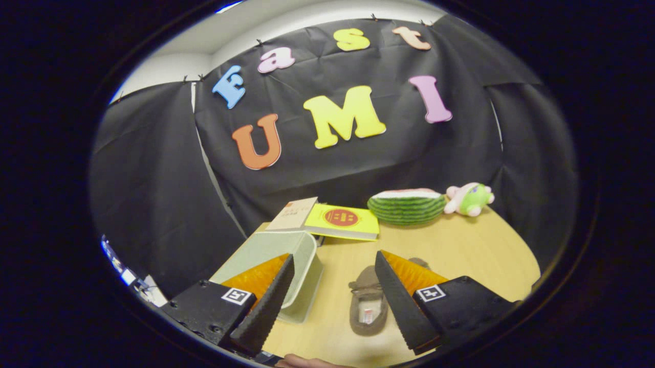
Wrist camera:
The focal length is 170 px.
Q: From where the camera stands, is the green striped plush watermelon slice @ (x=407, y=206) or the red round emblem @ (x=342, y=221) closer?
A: the green striped plush watermelon slice
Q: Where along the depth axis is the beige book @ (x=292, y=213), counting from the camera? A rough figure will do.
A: 68 cm
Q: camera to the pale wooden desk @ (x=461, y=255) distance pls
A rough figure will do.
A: 30 cm
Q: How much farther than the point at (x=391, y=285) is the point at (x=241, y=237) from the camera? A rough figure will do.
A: 94 cm
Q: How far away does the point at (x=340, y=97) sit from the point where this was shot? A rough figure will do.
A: 71 cm
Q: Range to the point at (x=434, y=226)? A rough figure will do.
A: 49 cm
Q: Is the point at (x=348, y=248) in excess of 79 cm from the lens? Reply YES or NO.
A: NO
